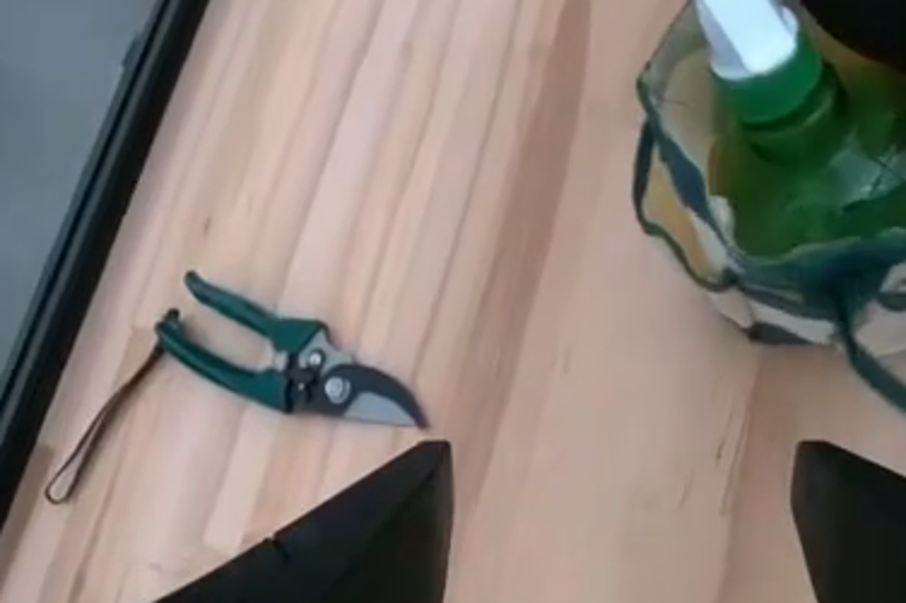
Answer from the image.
Relative to the jaws, the side-to-side position of the bottle at 827,162 is 7.6cm to the right.
Relative to the gripper's fingertips, the white nozzle at 752,30 is positioned 4.0cm to the right, 6.4cm up and 12.2cm forward.
In this image, the depth of the bottle at 827,162 is roughly 25.0cm.
